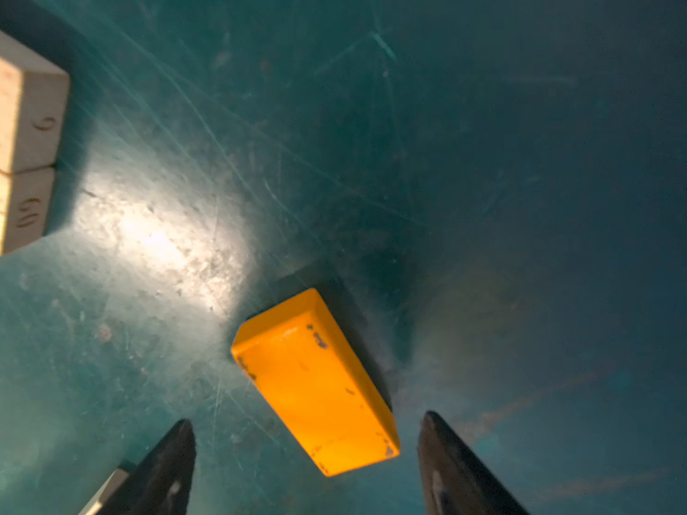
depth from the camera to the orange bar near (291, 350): 9 cm
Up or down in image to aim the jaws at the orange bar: Up
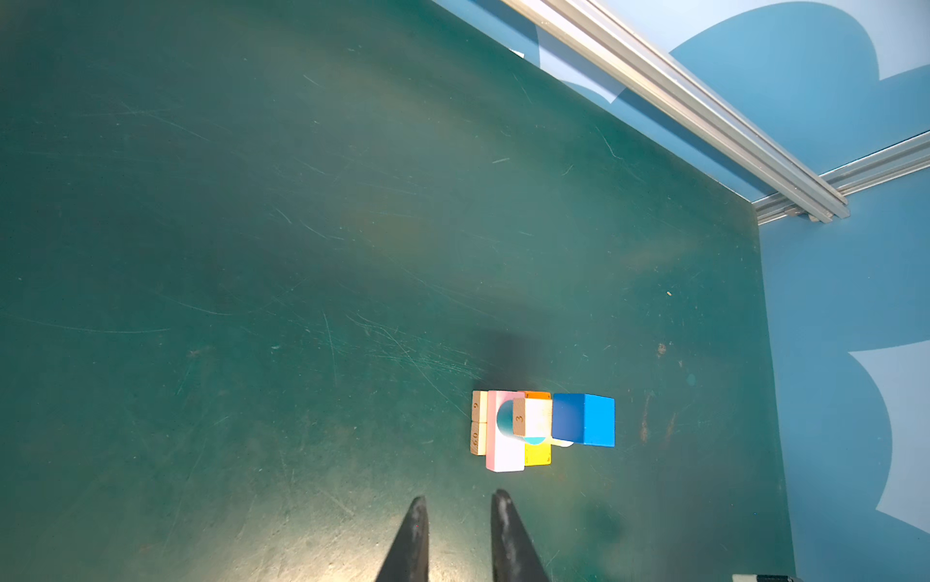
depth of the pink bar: 26 cm
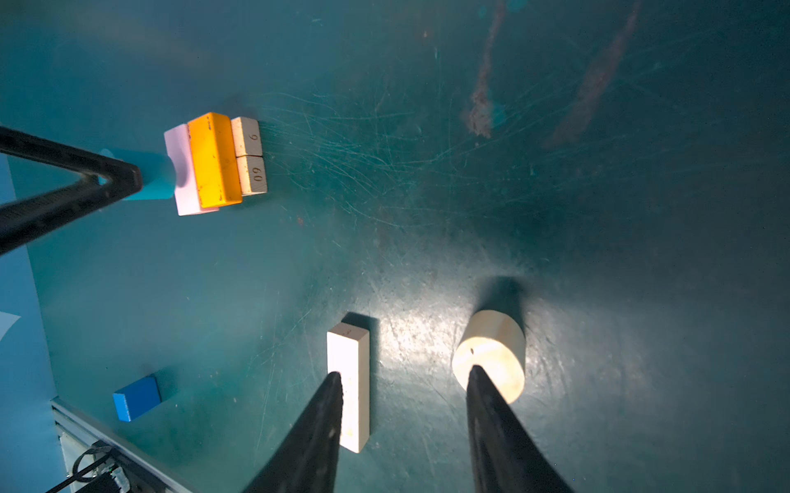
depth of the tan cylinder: 12 cm
